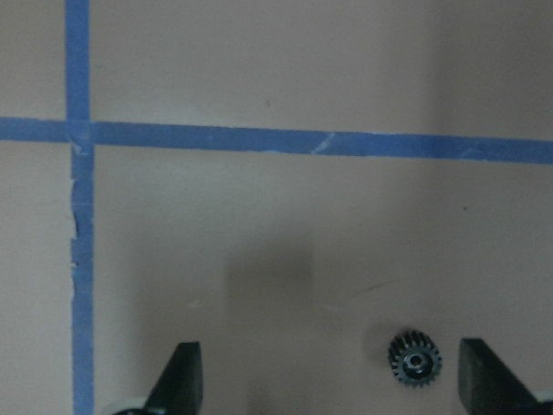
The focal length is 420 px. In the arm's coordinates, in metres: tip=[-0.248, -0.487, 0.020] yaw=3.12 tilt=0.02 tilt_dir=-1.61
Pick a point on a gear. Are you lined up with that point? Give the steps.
Gear: at (415, 359)
Going straight down, the gripper lands at: (322, 319)
Offset right in the image ≈ 0.040 m
Offset up in the image ≈ -0.018 m
Image right, in the arm's axes = (cos(yaw), sin(yaw)) = (cos(3.12), sin(3.12)) = (-1.000, 0.022)
Image up, in the arm's axes = (-sin(yaw), cos(yaw)) = (-0.022, -1.000)
Move = offset right × image right + offset up × image up = 0.040 × (-1.000, 0.022) + (-0.018) × (-0.022, -1.000) = (-0.040, 0.019) m
Goal = tip + move = (-0.248, -0.487) + (-0.040, 0.019) = (-0.288, -0.468) m
Length of the move = √((-0.040)² + 0.019²) = 0.044 m
Lined up (within 0.02 m)? 0.044 ≥ 0.02, so no
